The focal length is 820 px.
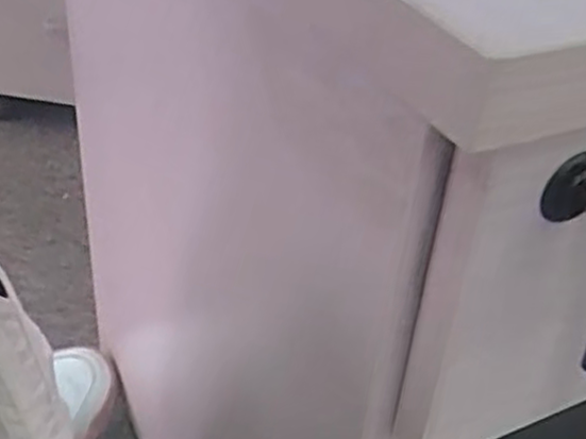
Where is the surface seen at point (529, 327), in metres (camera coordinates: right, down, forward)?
(0.075, 0.034, 0.256)

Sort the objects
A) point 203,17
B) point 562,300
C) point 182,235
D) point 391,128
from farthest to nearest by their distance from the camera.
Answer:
1. point 182,235
2. point 203,17
3. point 562,300
4. point 391,128

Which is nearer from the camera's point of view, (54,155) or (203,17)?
(203,17)

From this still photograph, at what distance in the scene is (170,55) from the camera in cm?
45.2

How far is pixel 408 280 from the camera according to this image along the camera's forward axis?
0.251 m

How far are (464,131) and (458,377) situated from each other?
103 millimetres

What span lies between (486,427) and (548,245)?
0.082m

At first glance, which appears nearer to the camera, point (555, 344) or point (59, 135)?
point (555, 344)

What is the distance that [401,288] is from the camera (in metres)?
0.258

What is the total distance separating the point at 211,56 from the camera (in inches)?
15.11

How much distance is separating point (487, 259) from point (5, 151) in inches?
37.84

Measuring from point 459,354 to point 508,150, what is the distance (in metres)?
0.082

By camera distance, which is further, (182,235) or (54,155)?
(54,155)

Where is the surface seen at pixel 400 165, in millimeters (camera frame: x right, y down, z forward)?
(30, -15, 225)

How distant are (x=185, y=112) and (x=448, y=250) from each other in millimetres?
265

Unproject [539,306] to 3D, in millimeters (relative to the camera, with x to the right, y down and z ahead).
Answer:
(77, 27, 251)

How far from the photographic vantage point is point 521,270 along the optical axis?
9.30 inches

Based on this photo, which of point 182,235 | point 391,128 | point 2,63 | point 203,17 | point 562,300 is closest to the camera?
point 391,128

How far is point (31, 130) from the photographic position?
111.6 centimetres

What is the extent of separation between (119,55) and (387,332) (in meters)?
0.317

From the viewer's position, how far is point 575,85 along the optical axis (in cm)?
18.3

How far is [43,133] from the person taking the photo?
1109 mm

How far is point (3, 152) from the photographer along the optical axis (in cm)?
108.0
